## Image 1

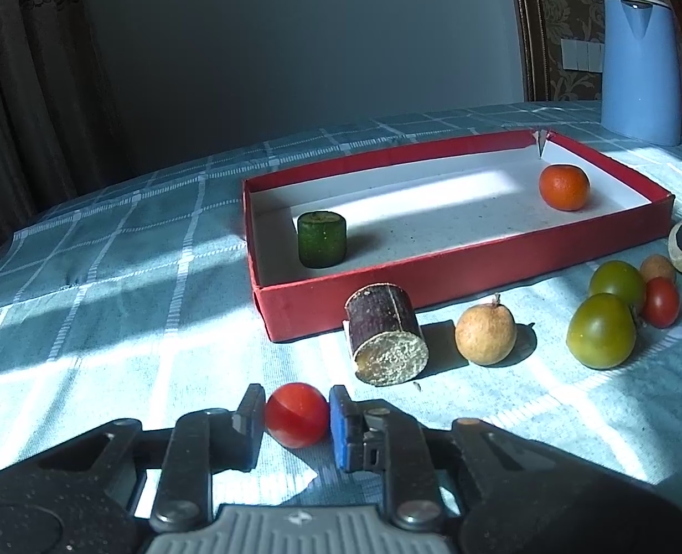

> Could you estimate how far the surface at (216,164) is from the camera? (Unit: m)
0.556
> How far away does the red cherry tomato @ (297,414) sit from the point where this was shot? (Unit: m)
0.138
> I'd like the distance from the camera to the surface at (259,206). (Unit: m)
0.353
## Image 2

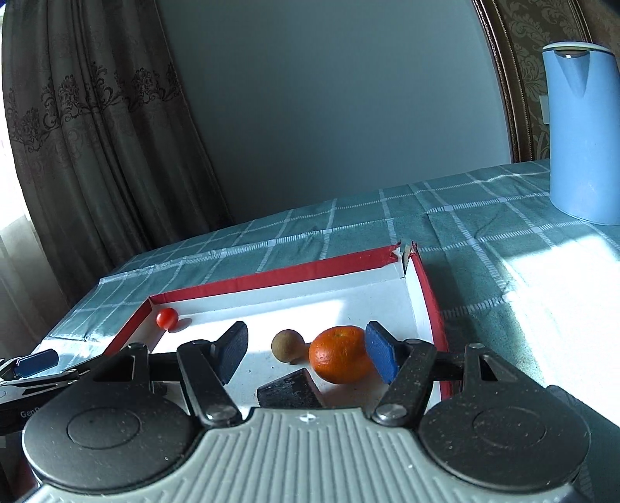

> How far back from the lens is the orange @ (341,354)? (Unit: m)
0.175
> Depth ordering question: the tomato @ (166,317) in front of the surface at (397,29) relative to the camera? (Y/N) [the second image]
Y.
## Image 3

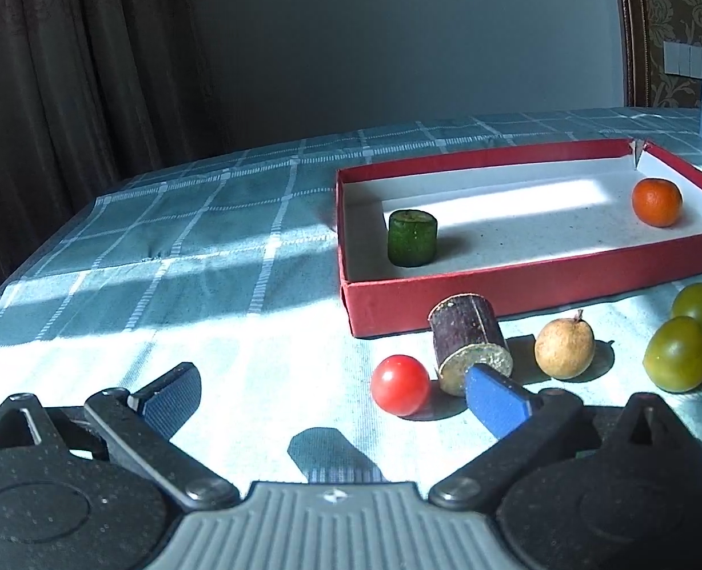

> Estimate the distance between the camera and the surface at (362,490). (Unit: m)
0.063
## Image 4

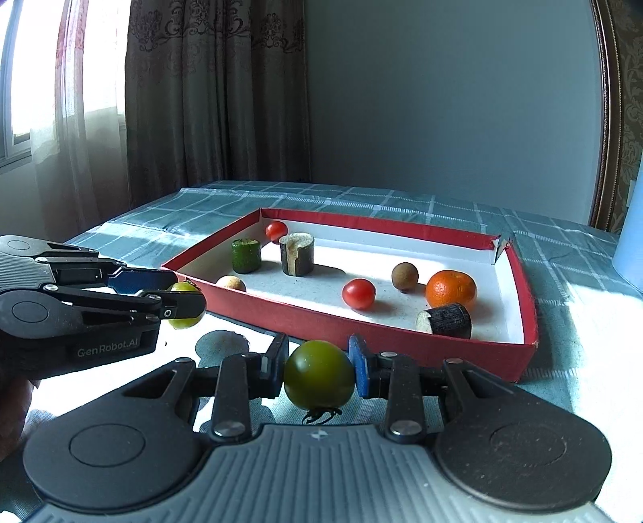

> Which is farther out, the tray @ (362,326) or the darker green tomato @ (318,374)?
tray
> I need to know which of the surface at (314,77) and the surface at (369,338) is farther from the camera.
surface at (314,77)
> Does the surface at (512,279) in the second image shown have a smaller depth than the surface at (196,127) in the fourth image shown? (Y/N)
Y.
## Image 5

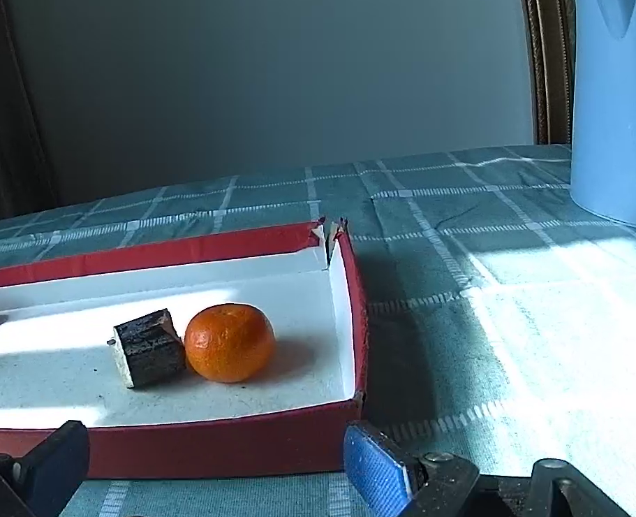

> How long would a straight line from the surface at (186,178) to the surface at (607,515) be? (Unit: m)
1.242
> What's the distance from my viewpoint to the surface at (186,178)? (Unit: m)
1.232
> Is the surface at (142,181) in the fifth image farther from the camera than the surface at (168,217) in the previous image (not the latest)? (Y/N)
Y.
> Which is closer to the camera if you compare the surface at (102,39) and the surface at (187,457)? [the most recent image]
surface at (187,457)
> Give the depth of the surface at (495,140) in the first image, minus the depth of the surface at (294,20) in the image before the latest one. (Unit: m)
-0.652
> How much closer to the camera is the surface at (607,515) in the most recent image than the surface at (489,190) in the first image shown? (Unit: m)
0.276
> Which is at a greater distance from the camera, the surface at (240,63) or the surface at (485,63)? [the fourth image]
surface at (240,63)
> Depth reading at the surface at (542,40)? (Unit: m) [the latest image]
0.840
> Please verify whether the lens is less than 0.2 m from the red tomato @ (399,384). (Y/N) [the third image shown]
Y.
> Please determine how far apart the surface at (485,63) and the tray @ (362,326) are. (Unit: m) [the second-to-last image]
1.086
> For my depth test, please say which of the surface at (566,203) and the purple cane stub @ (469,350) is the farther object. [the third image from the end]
surface at (566,203)
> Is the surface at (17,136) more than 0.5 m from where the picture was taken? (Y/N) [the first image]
Y.
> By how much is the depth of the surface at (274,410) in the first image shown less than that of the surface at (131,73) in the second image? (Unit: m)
0.734
